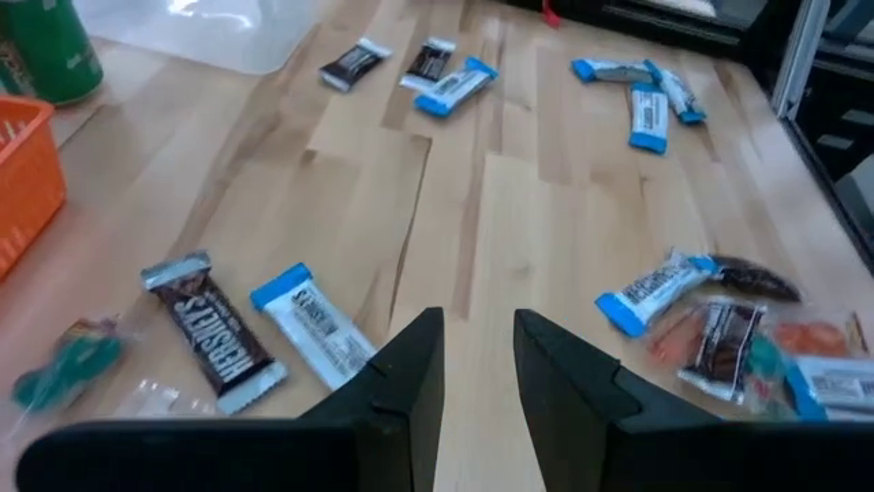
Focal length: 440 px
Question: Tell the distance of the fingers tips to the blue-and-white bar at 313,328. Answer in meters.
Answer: Approximately 0.138 metres

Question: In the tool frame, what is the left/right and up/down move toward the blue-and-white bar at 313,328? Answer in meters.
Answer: Left: 0.075 metres, down: 0.058 metres

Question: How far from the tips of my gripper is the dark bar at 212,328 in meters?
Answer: Approximately 0.165 metres

